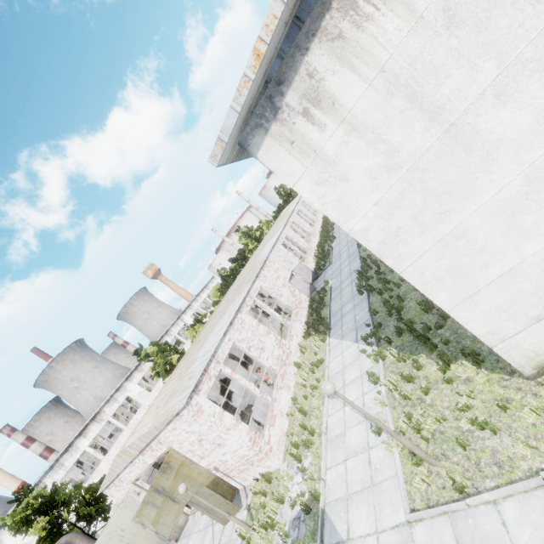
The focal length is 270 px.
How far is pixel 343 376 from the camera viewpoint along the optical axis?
11984 mm

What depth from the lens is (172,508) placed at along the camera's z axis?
1155 centimetres

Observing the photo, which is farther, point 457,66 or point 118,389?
point 118,389

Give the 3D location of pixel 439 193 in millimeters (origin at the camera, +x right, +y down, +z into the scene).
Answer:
(2900, -1358, 4699)

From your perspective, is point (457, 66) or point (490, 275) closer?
point (457, 66)

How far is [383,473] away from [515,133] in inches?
331

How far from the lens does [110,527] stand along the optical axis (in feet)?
46.8

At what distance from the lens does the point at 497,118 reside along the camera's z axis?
13.4 ft

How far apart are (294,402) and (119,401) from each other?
1482 inches

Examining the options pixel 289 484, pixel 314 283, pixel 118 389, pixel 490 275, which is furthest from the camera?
pixel 118 389

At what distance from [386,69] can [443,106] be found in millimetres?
1043

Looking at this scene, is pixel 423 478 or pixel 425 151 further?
pixel 423 478

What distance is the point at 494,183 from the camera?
447 cm

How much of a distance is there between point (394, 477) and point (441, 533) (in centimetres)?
151

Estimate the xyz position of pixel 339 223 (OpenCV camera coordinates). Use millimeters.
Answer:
(1313, -950, 5285)

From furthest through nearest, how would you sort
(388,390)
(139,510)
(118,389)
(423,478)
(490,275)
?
(118,389), (139,510), (388,390), (423,478), (490,275)

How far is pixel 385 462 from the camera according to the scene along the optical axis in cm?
768

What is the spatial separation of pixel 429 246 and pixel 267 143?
3573mm

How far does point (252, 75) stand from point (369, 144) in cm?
216

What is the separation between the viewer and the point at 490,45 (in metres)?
3.76

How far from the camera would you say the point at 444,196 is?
185 inches

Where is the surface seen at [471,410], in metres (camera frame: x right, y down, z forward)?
(4.87, 3.37, 6.64)

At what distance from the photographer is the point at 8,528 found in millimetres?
17094
